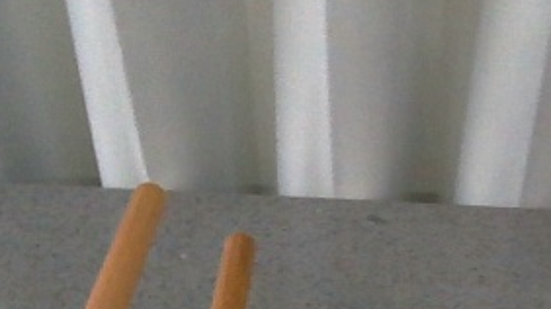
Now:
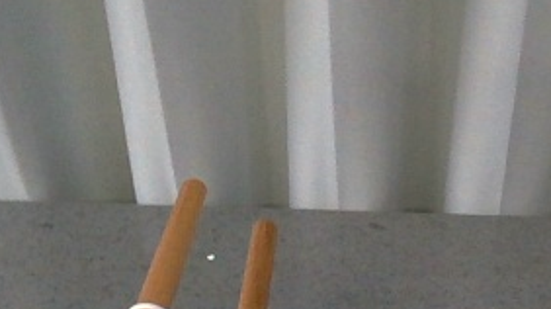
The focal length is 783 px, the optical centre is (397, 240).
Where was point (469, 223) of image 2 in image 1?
[484, 218]
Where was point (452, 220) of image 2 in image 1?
[464, 212]
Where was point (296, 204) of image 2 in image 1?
[284, 190]
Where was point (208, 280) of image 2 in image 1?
[178, 285]
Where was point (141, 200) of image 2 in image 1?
[106, 182]
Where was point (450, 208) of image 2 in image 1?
[463, 195]
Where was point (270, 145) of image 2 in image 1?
[256, 123]
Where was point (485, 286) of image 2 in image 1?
[503, 297]
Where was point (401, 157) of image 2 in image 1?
[407, 140]
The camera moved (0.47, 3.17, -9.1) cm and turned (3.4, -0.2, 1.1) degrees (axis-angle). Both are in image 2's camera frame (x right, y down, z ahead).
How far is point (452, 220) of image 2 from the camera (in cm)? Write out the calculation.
Match in image 1: (464, 212)
Lens distortion: small
Without the rotation = (464, 212) rotated by (-3.4, 0.2, -1.1) degrees = (467, 257)
Shift in y = 257 − 220 = 37 px
Pixels from centre = 257 − 240 = 17 px
Depth = (focal length × move down − pixels from centre × move ahead) / shift = (783 × 3.17 − 17 × (-9.1)) / 37 = (2482.11 − (-154.7)) / 37 = 2636.81 / 37 = 71.3 cm
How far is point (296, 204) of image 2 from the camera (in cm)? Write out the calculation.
Match in image 1: (284, 190)
Lens distortion: small
Without the rotation = (284, 190) rotated by (-3.4, 0.2, -1.1) degrees = (287, 239)
Shift in y = 239 − 204 = 35 px
Pixels from centre = 239 − 240 = -1 px
Depth = (focal length × move down − pixels from centre × move ahead) / shift = (783 × 3.17 − (-1) × (-9.1)) / 35 = (2482.11 − 9.1) / 35 = 2473.01 / 35 = 70.7 cm
